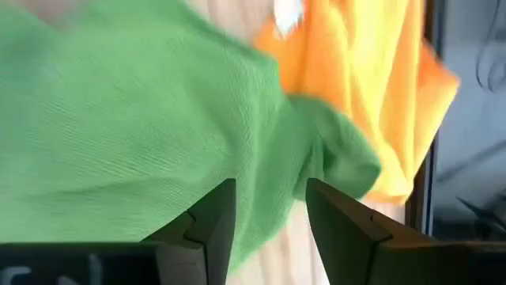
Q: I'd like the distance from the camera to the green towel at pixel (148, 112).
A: Approx. 13.7 centimetres.
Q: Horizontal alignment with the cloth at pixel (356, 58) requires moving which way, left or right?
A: Right.
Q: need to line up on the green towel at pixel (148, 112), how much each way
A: 6.5 centimetres left and 2.3 centimetres up.
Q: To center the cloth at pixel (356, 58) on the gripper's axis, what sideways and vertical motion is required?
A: 6.3 centimetres right and 4.8 centimetres up.
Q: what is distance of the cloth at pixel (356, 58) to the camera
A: Approx. 18.0 centimetres.
